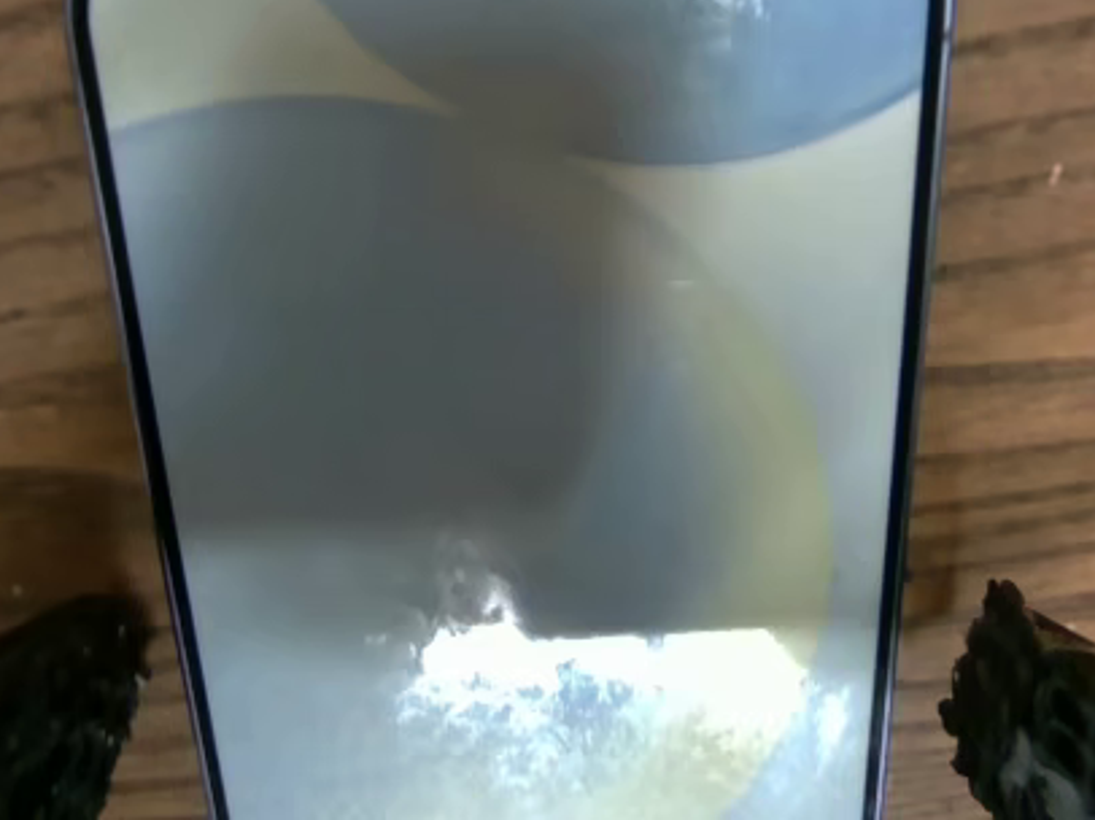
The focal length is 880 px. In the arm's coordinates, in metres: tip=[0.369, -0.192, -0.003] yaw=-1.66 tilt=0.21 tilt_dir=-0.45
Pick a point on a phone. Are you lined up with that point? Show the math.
Phone: pixel (519, 130)
Spot straight below the gripper: (551, 646)
Error right in the image ≈ -0.003 m
Error up in the image ≈ 0.054 m
Image right, in the arm's axes = (cos(yaw), sin(yaw)) = (cos(-1.66), sin(-1.66)) = (-0.089, -0.996)
Image up, in the arm's axes = (-sin(yaw), cos(yaw)) = (0.996, -0.089)
Move = error right · image right + error up · image up = -0.003 · (-0.089, -0.996) + 0.054 · (0.996, -0.089) = (0.054, -0.002) m
Goal = tip + move = (0.369, -0.192) + (0.054, -0.002) = (0.423, -0.194) m
Distance to move = √(0.054² + (-0.002)²) = 0.054 m
Lined up (within 0.02 m)? 0.054 ≥ 0.02, so no
